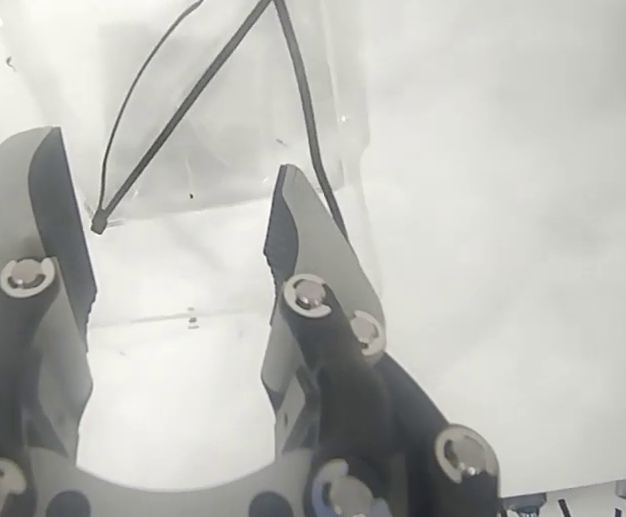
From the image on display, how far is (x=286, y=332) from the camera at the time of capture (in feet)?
0.304

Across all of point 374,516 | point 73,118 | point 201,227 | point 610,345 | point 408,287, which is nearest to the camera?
point 374,516

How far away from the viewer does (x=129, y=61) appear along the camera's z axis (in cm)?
12.3

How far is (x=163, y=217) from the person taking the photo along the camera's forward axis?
0.535ft

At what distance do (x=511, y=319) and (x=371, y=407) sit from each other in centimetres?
14.7

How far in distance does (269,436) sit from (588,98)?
8.19 inches

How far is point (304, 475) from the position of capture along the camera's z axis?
7.0 centimetres

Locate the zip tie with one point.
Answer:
(199, 87)

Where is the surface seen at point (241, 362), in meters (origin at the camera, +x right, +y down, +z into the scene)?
(-0.032, 0.047, 0.224)

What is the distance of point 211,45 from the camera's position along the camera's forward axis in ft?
0.403

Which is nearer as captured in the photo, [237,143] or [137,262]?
[237,143]

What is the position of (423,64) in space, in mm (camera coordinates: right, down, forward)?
(30, -52, 134)

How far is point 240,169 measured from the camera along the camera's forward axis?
15.2cm

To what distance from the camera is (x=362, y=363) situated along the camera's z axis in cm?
8.9

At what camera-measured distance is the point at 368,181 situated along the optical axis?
6.31 inches

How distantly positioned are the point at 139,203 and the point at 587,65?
135 millimetres

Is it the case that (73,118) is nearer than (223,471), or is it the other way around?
(73,118)

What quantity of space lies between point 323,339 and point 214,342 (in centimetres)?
13.2
